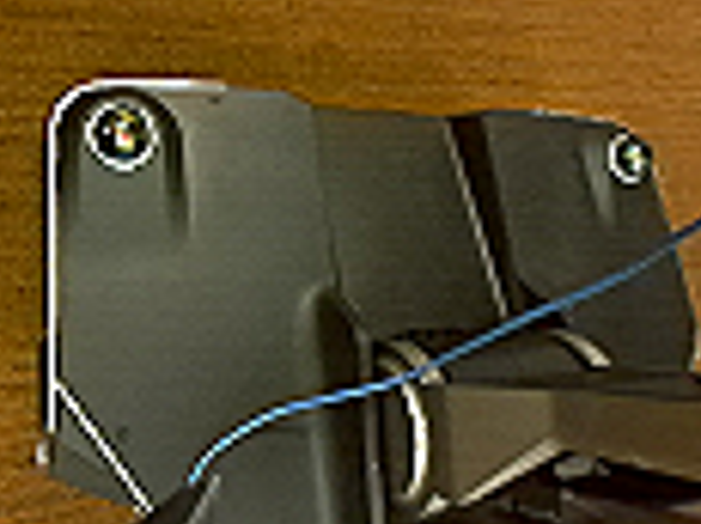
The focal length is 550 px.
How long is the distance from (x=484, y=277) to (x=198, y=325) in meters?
0.304

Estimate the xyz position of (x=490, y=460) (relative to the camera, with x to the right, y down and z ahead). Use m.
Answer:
(0.085, 0.123, 0.351)

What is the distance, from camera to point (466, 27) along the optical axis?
93.9cm

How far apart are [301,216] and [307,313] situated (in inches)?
3.45

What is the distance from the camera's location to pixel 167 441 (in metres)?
0.389

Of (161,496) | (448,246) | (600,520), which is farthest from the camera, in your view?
(448,246)

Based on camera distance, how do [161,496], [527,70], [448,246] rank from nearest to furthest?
1. [161,496]
2. [448,246]
3. [527,70]

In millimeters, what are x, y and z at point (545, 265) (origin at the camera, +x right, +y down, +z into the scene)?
(194, 3, 580)

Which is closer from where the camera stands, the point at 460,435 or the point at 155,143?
the point at 460,435

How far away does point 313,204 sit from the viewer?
489 millimetres

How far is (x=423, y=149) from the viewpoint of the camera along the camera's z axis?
0.613m

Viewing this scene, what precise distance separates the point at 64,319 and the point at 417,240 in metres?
0.335

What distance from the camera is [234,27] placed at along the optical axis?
80.0 cm

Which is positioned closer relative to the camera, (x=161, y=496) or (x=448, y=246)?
(x=161, y=496)

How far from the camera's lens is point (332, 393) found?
430mm

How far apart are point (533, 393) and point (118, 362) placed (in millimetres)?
284

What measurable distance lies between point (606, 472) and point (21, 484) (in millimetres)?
619

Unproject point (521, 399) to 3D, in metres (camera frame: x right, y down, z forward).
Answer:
(0.099, 0.081, 0.337)

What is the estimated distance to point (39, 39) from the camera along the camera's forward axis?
679mm

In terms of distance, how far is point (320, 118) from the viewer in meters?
0.572

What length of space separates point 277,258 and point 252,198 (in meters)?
0.058

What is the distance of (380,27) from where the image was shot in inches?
34.36

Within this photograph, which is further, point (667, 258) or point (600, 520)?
point (667, 258)
